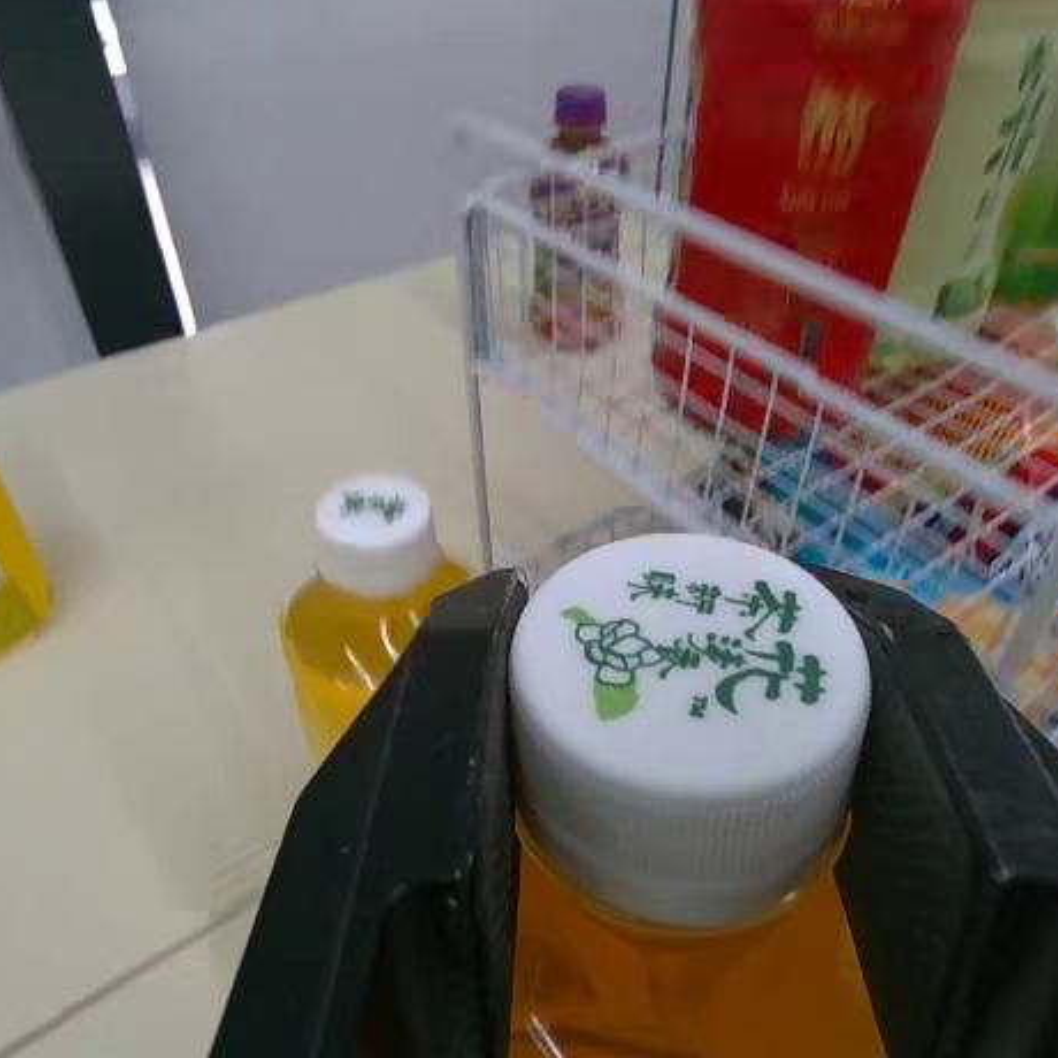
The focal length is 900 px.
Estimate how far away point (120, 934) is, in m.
0.294
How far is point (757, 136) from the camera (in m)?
0.197
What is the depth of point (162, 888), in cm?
30.6
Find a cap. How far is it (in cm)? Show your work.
Position in the image: (693, 672)
Opposite edges: (690, 537), (690, 925)
Span in the image = 925 - 537 = 388 px
Actual span ~ 3.5 cm
Depth = focal length * actual span / span in the image = 900 * 3.5 / 388 = 8.1 cm
